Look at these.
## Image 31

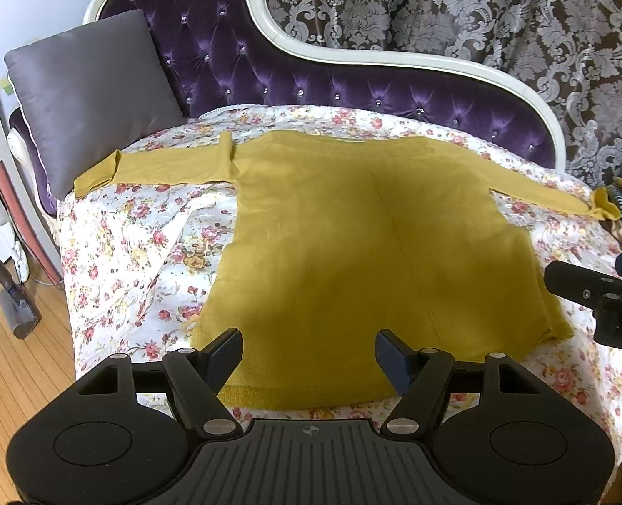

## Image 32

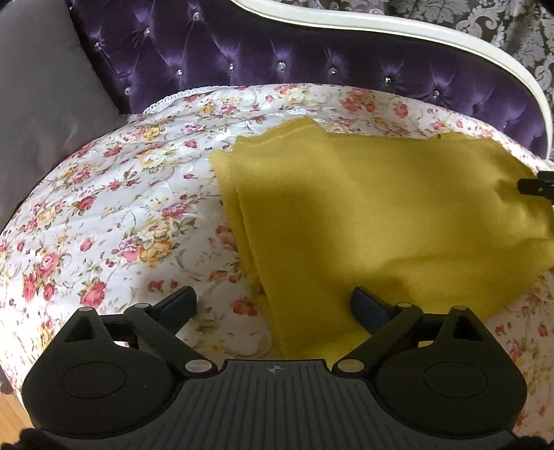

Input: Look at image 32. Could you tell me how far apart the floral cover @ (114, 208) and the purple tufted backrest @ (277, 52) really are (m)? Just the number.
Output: 0.373
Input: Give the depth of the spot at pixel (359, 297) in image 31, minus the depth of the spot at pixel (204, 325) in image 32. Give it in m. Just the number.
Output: 0.149
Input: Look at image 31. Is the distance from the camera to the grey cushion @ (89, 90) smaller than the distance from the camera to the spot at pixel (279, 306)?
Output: no
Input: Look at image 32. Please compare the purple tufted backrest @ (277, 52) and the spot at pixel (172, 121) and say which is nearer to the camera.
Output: spot at pixel (172, 121)
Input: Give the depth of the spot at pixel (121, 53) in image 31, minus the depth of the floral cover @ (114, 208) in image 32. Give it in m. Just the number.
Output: 0.264
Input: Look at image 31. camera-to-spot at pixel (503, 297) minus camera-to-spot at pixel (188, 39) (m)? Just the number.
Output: -0.340
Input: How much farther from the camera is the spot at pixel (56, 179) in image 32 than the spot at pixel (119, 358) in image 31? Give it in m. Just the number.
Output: 0.154
